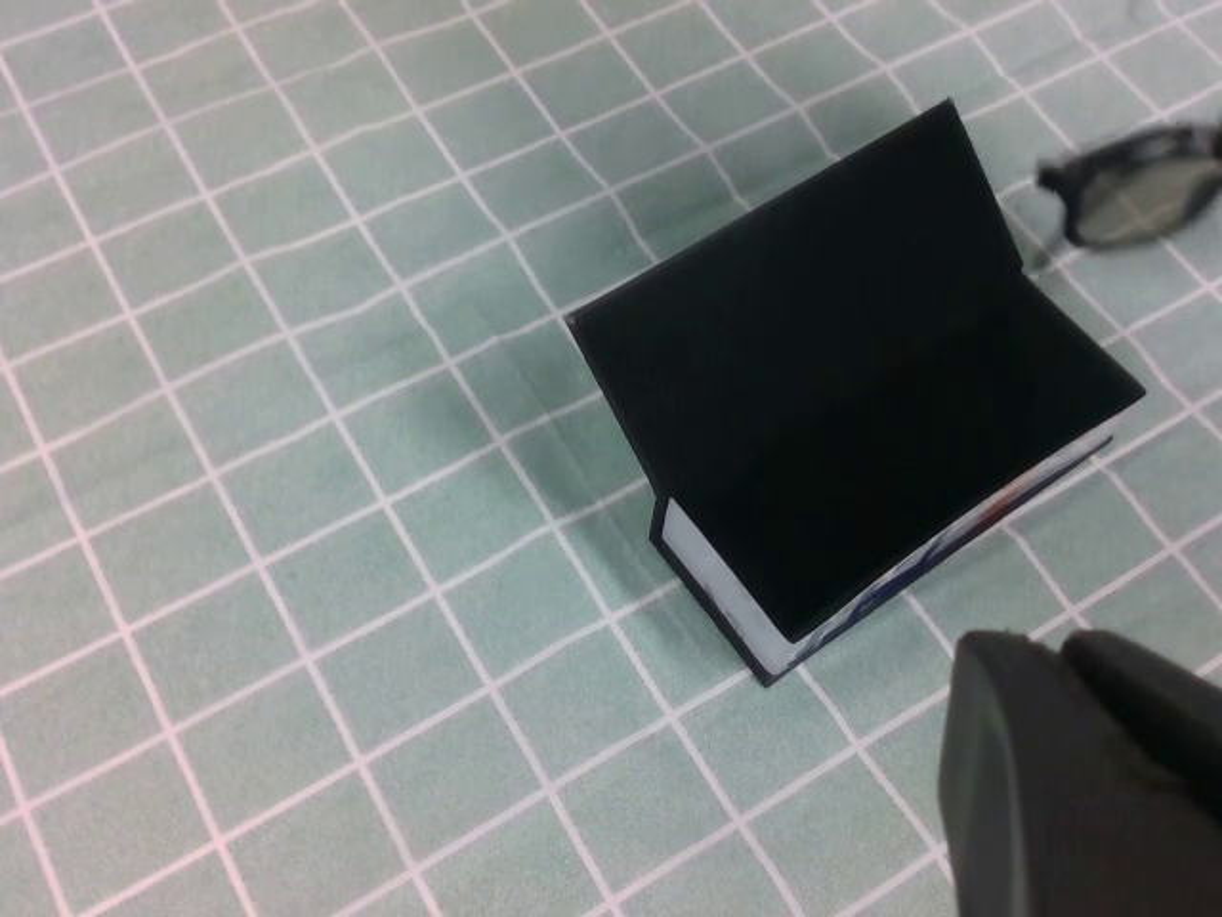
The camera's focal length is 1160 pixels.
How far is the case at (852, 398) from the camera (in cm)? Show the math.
True size ≈ 13.5 cm
Edge pixels: (733, 221), (954, 549)
Size in the image = √((954 − 733)² + (549 − 221)²) = 396 px
Distance from the camera = focal length × true size / size in the image = 1160 × 13.5 / 396 = 39.5 cm
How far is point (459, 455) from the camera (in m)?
0.422
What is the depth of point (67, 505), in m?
0.406
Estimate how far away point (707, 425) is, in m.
0.382
